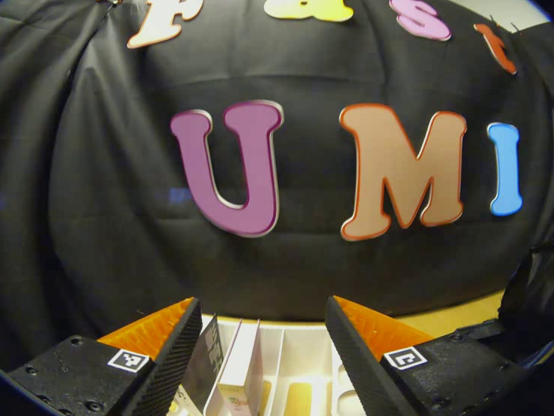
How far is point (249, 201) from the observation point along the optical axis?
0.472 metres

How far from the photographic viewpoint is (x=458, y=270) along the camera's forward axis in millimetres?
511

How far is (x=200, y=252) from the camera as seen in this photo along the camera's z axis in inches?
20.94

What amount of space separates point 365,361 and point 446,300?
2.340ft

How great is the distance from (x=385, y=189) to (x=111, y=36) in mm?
916

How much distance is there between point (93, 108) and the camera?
437mm

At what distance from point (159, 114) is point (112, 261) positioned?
423 millimetres

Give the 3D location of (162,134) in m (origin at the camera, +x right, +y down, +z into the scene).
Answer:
(-0.258, -0.189, 0.478)

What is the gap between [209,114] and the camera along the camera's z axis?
466mm

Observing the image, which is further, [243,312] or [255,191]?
[243,312]

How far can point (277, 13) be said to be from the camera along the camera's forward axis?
41.0cm

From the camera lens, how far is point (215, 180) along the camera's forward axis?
19.36 inches

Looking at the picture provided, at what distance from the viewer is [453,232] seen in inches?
19.41

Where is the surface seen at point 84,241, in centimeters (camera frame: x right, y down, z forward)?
(-46.0, 10.1, 43.9)

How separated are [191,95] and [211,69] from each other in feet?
0.279

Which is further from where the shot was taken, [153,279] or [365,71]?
[153,279]

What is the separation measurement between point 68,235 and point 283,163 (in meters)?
0.541

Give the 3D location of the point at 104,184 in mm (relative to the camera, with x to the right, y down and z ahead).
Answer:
(-413, -59, 470)

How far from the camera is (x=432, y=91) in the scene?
1.409 ft

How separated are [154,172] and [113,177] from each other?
11.3 cm
